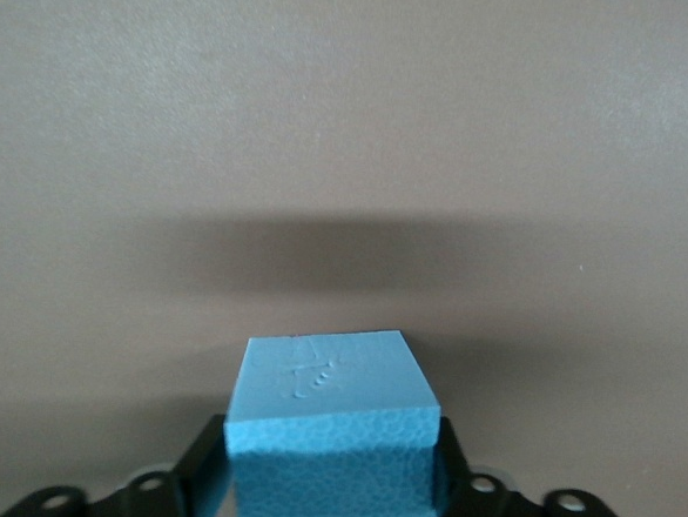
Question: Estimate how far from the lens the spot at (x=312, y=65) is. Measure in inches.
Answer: 6in

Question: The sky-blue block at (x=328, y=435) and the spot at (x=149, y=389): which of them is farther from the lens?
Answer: The spot at (x=149, y=389)

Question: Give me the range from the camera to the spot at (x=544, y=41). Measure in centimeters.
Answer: 17cm

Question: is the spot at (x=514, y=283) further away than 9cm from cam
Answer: Yes

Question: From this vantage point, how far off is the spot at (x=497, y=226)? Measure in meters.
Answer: 0.18m

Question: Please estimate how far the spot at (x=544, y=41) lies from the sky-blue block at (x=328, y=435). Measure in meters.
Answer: 0.16m

